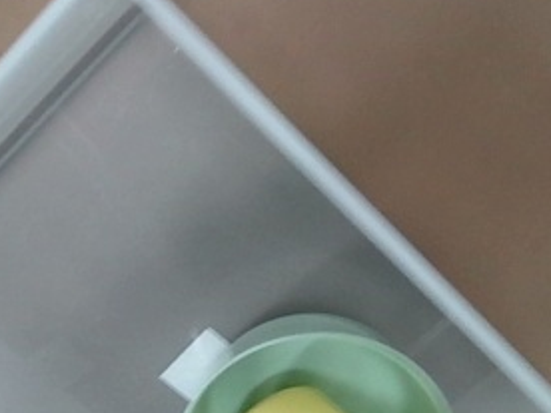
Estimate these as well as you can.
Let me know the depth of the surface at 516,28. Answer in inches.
13.2
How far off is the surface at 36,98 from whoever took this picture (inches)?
13.2
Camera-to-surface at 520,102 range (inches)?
13.6
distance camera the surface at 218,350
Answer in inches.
14.7
